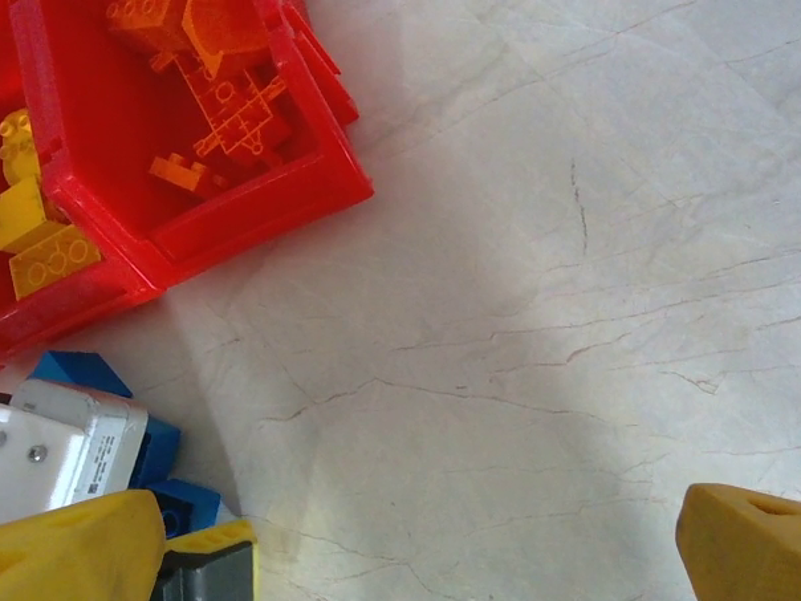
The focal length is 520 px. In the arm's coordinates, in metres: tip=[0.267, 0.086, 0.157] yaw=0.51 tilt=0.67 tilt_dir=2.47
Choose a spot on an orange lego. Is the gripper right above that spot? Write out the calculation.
Orange lego: at (146, 25)
Going straight down, the gripper lands at: (512, 445)
Offset right in the picture ≈ -0.166 m
Offset up in the picture ≈ 0.205 m
Picture right, in the arm's axes = (cos(yaw), sin(yaw)) = (cos(0.51), sin(0.51)) = (0.873, 0.488)
Picture up, in the arm's axes = (-sin(yaw), cos(yaw)) = (-0.488, 0.873)
Move = offset right · picture right + offset up · picture up = -0.166 · (0.873, 0.488) + 0.205 · (-0.488, 0.873) = (-0.245, 0.098) m
Target = tip + move = (0.267, 0.086) + (-0.245, 0.098) = (0.022, 0.184) m
Distance to move = √((-0.245)² + 0.098²) = 0.264 m
Lined up (within 0.02 m)? 0.264 ≥ 0.02, so no
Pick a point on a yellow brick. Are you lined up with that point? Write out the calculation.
Yellow brick: at (66, 251)
Going straight down, the gripper lands at: (512, 445)
Offset right in the picture ≈ -0.237 m
Offset up in the picture ≈ 0.103 m
Picture right, in the arm's axes = (cos(yaw), sin(yaw)) = (cos(0.51), sin(0.51)) = (0.873, 0.488)
Picture up, in the arm's axes = (-sin(yaw), cos(yaw)) = (-0.488, 0.873)
Move = offset right · picture right + offset up · picture up = -0.237 · (0.873, 0.488) + 0.103 · (-0.488, 0.873) = (-0.257, -0.026) m
Target = tip + move = (0.267, 0.086) + (-0.257, -0.026) = (0.010, 0.060) m
Distance to move = √((-0.257)² + (-0.026)²) = 0.258 m
Lined up (within 0.02 m)? 0.258 ≥ 0.02, so no
